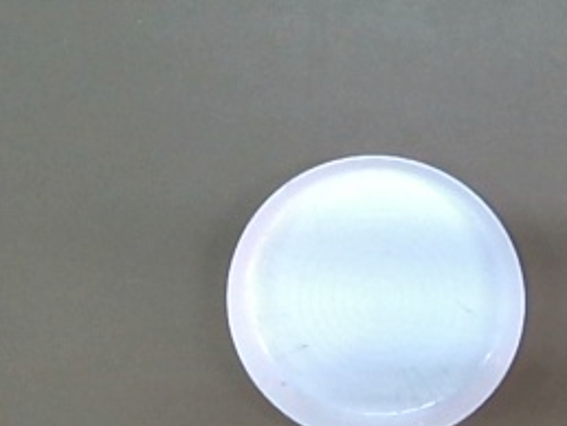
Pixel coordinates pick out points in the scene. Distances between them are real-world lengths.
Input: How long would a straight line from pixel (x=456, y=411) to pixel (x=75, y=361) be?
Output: Roughly 25.2 cm.
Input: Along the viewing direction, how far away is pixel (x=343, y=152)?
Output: Roughly 53.9 cm.
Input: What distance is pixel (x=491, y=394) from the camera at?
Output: Roughly 53.6 cm.
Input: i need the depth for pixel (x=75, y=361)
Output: Roughly 58.7 cm.
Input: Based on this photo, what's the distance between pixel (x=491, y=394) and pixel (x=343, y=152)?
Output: Roughly 18.3 cm.
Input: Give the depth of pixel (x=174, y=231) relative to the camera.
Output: Roughly 56.5 cm.
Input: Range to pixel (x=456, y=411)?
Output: Roughly 52.6 cm.
